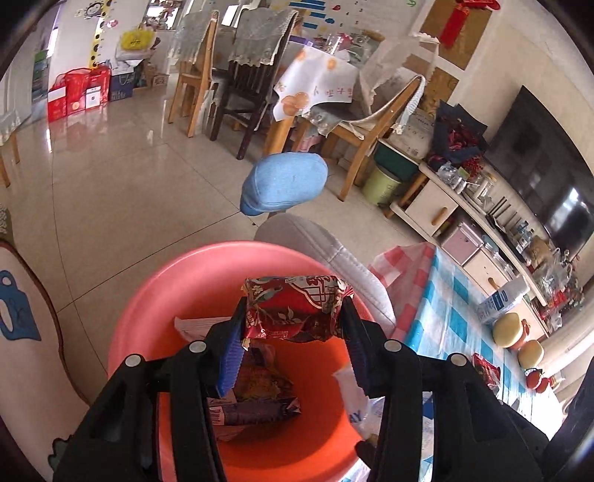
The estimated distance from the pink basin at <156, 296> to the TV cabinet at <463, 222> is 148.1 cm.
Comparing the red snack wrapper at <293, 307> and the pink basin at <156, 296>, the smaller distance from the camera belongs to the red snack wrapper.
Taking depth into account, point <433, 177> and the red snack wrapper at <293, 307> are 138.4 cm apart.
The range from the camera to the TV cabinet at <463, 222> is 111.6 cm.
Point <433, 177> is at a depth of 114.5 cm.
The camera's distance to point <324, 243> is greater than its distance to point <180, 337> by 11.0 cm.
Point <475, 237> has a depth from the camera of 109.9 cm.
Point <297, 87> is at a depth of 91.5 cm.
